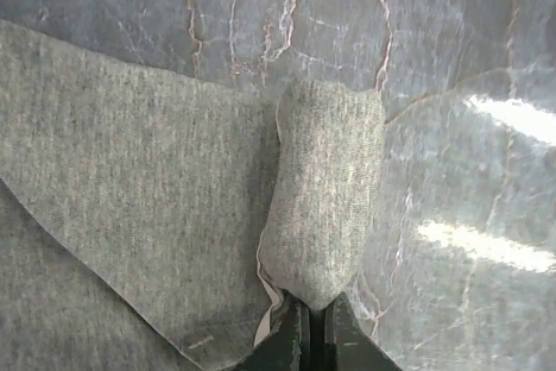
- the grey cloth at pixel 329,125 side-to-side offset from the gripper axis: right 0.3 centimeters
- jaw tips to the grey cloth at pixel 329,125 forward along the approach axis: 2.5 centimeters
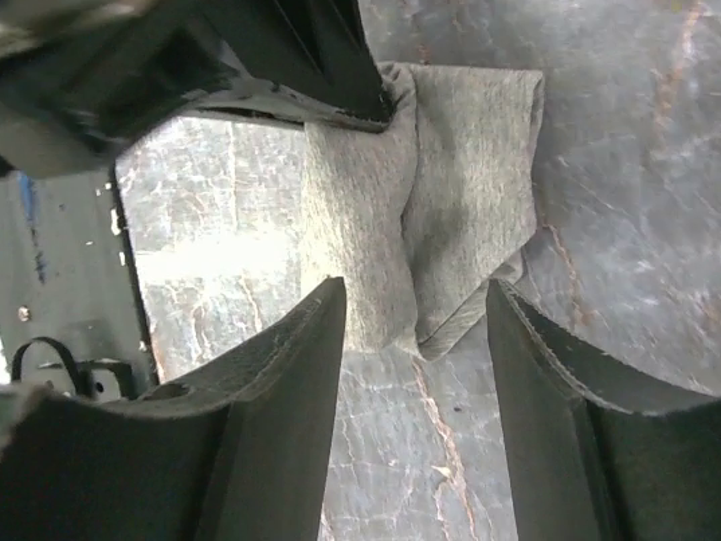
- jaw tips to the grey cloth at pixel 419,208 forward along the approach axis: 4.5 centimeters
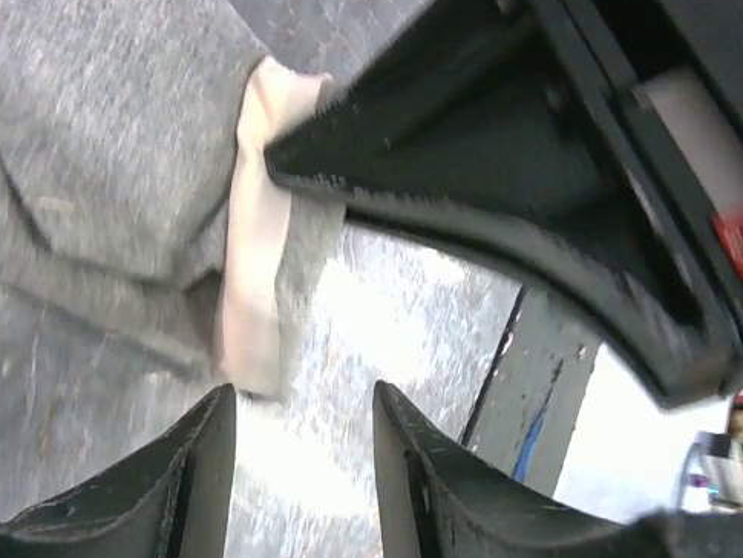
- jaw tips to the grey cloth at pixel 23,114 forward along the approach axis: 4.1 centimeters
